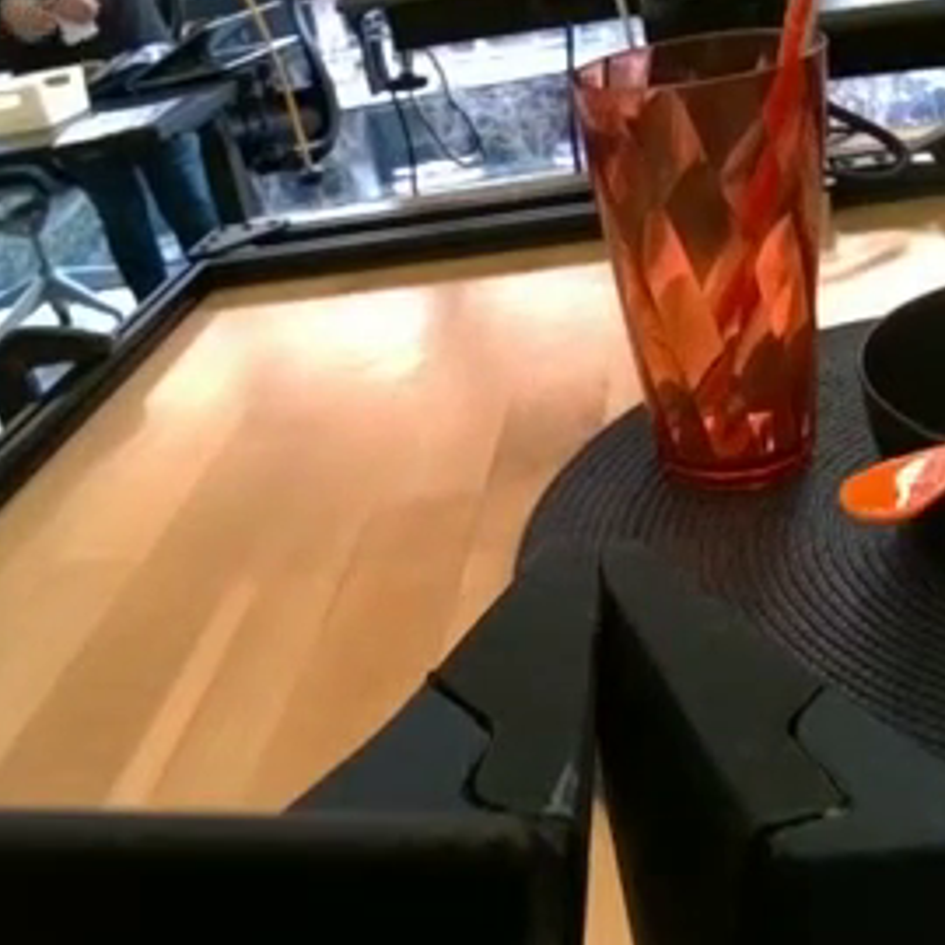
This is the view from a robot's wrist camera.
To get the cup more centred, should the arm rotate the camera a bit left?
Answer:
No.
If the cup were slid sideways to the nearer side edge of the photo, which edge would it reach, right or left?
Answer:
Right.
